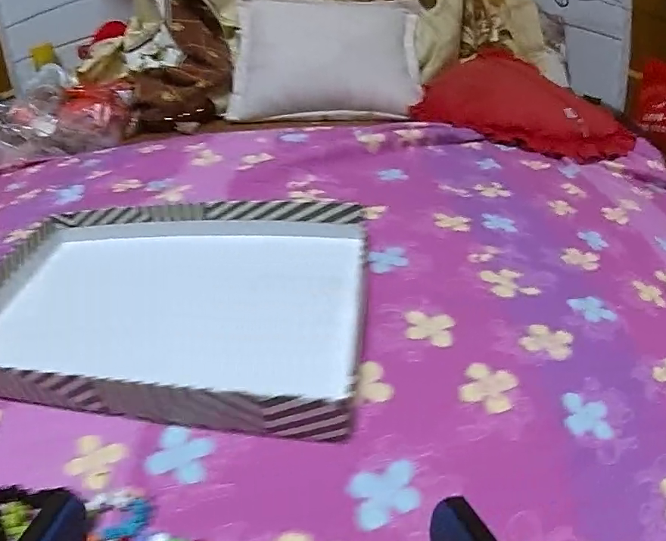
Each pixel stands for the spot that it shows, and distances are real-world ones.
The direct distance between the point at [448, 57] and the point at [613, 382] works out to 92.1 centimetres.
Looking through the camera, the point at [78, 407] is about 25.3 centimetres away.
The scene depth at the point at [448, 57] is 99.3 centimetres.
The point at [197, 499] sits 20.9 centimetres from the camera.
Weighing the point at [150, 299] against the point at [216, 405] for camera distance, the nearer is the point at [216, 405].
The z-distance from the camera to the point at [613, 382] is 28.0 centimetres.
